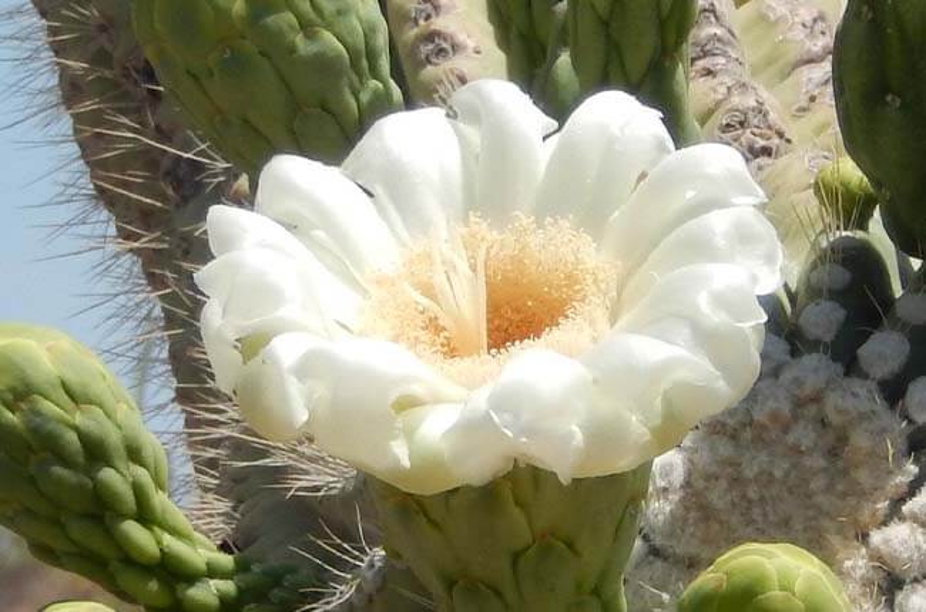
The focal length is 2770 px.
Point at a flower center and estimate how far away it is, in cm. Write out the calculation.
Location: (495, 295)
Edge pixels: (363, 318), (614, 278)
Size in the image = sqrt((614 - 363)^2 + (318 - 278)^2) = 254 px
Actual size: about 3.8 cm
Depth = focal length * actual size / size in the image = 2770 * 3.8 / 254 = 41.4 cm
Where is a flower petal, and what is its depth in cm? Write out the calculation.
Location: (264, 289)
Edge pixels: (207, 265), (351, 328)
Size in the image = sqrt((351 - 207)^2 + (328 - 265)^2) = 157 px
Actual size: about 2.3 cm
Depth = focal length * actual size / size in the image = 2770 * 2.3 / 157 = 40.6 cm
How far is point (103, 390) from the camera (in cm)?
45.9
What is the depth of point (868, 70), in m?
0.457
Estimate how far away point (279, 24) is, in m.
0.475
